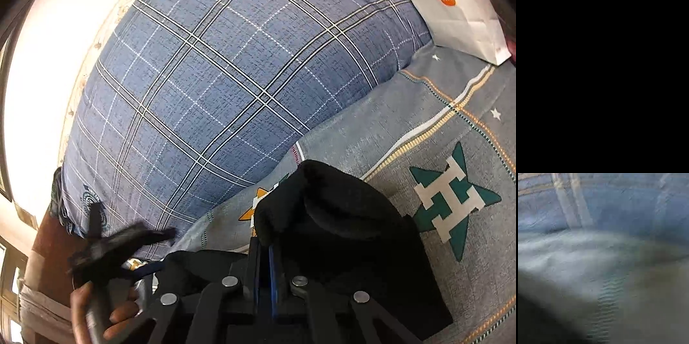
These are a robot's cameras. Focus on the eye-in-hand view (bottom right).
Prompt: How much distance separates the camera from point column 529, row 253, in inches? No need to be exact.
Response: 8 inches

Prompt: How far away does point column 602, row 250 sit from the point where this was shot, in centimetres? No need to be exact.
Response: 20 centimetres

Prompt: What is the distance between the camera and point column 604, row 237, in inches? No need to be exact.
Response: 8 inches

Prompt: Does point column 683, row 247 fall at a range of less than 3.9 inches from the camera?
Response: Nope

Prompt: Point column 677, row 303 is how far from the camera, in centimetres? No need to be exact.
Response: 18 centimetres

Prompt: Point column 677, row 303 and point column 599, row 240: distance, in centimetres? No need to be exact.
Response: 10 centimetres

